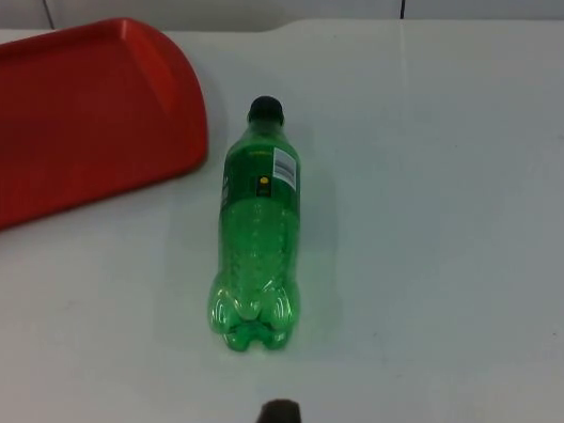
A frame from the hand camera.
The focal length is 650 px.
Check whether the bottle @ (254, 291) measures more than 30 mm from side to side. Answer yes or no.
yes
Which would the camera see as farther away: the red tray @ (85, 113) or the bottle @ (254, 291)?
the red tray
